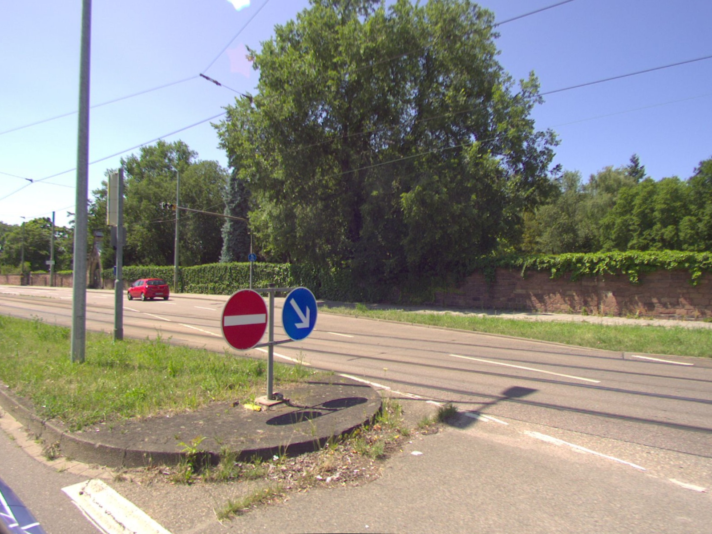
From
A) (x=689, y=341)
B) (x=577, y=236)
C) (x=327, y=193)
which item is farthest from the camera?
(x=577, y=236)

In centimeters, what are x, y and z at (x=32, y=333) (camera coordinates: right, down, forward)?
(-771, 154, 1041)

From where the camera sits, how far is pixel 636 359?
8.88 m

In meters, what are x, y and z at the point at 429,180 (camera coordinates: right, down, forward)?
(3.25, -3.72, 19.85)

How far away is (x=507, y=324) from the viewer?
14101 mm

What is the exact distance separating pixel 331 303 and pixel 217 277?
43.7ft

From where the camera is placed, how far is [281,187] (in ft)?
78.4

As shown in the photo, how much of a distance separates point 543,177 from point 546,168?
514 millimetres

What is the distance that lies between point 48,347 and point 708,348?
13173 mm

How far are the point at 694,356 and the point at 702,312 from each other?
875 centimetres

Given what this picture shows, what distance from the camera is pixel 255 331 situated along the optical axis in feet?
44.5

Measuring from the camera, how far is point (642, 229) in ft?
175

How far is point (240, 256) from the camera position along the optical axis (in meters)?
36.5

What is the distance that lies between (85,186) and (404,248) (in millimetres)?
17848

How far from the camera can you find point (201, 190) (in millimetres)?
48207

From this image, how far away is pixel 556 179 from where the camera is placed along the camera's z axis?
2204 centimetres

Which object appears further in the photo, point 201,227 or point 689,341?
point 201,227

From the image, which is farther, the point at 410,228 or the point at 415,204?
the point at 410,228

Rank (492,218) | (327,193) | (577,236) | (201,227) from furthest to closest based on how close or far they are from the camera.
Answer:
(577,236), (201,227), (327,193), (492,218)

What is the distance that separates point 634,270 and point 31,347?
18.7m

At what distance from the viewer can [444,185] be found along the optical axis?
66.9 ft

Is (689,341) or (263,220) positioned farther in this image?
(263,220)

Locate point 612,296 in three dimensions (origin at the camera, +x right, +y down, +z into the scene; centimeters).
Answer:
(1002, 111, 1757)
